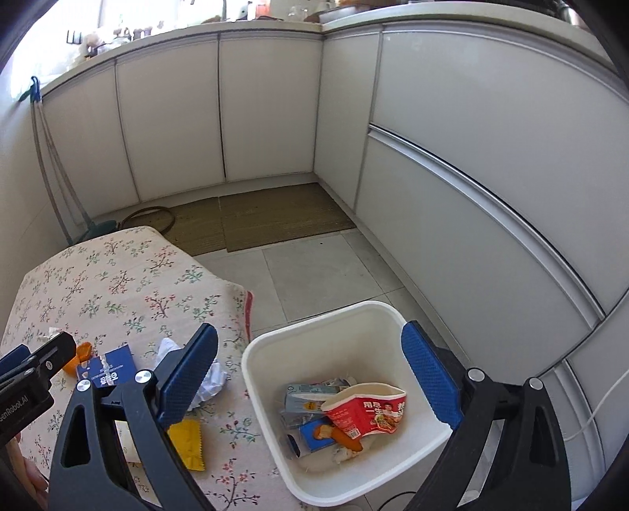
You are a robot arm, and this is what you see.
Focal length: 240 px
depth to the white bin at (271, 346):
29.3 cm
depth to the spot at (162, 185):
85.3 cm
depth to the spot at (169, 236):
82.2 cm
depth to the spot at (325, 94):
78.8 cm
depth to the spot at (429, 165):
45.6 cm
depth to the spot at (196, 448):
16.6 cm
